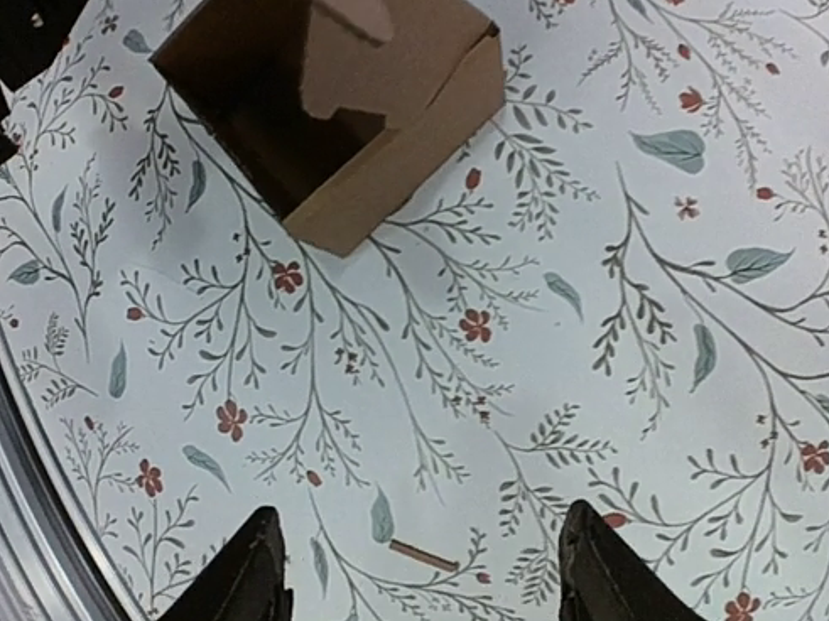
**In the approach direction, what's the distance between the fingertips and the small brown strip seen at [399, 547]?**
roughly 0.086 meters

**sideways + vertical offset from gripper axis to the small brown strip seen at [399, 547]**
left by 0.007 meters / down by 0.131 meters

